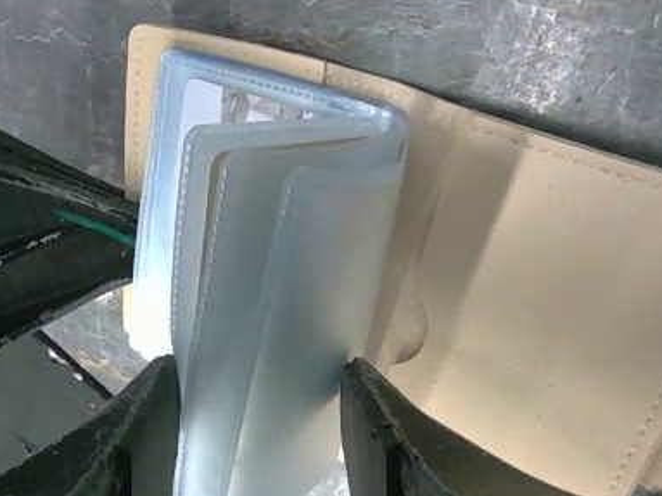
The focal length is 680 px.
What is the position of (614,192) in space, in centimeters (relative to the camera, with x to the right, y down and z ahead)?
(5.7, -1.1, 14.4)

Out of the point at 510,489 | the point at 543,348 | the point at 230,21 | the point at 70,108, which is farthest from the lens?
the point at 70,108

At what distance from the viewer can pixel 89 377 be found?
0.27 metres

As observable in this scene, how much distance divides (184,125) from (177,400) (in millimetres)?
80

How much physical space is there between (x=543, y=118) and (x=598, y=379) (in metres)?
0.06

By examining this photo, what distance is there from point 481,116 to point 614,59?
0.03m

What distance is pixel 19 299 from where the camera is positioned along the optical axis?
188mm

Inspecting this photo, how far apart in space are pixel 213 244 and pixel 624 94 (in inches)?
3.36

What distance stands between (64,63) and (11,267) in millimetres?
88

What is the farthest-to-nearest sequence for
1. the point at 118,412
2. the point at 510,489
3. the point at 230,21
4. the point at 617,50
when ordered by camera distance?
the point at 230,21, the point at 617,50, the point at 118,412, the point at 510,489

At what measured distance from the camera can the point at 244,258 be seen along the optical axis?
12.3 cm

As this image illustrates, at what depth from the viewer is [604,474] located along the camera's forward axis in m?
0.16

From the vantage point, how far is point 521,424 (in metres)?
0.17

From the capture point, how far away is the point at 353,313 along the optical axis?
0.15 m

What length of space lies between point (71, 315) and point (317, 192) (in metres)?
0.18

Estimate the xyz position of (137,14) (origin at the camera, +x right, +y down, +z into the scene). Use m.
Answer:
(-0.060, -0.072, 0.210)

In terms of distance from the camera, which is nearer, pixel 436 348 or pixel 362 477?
pixel 362 477

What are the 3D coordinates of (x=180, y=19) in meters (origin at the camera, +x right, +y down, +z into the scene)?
(-0.044, -0.067, 0.200)

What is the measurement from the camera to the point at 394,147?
14.7cm

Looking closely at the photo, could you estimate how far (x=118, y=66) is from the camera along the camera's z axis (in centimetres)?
22.0

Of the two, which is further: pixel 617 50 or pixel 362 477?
pixel 617 50

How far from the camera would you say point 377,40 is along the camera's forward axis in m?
0.17

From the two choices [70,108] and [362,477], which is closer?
[362,477]
